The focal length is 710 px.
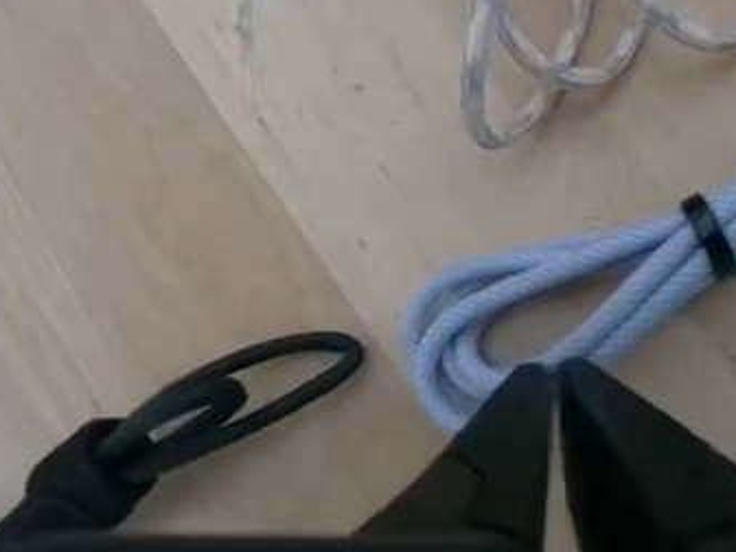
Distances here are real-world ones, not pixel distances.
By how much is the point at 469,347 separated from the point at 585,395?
0.035 m

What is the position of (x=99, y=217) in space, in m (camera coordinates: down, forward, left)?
(-0.012, 0.159, 0.055)

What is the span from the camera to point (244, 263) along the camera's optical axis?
0.476ft

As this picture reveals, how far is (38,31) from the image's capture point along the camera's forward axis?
172 millimetres

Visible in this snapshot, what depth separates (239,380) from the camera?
0.141 metres

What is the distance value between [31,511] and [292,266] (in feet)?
0.205

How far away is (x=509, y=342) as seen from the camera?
123 millimetres

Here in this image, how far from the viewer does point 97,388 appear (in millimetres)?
154

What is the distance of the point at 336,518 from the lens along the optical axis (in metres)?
0.132

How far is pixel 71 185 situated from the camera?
16.3cm

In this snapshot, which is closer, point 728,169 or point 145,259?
point 728,169

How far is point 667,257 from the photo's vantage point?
0.100 metres

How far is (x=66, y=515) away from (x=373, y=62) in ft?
0.325

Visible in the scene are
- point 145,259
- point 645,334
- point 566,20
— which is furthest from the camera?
point 145,259

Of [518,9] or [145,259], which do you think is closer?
[518,9]

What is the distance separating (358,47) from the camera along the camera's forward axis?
0.466 ft

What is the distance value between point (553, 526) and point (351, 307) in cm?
5.3

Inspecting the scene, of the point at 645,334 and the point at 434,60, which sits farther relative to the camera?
the point at 434,60

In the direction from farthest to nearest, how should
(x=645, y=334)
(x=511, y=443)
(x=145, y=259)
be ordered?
(x=145, y=259), (x=645, y=334), (x=511, y=443)

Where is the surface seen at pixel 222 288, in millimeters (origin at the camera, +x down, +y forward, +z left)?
(2, 146, 28)

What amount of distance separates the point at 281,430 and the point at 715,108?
3.86 inches

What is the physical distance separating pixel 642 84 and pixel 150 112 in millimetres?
101

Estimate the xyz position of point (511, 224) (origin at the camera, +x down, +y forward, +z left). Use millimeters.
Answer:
(-9, 126, -26)
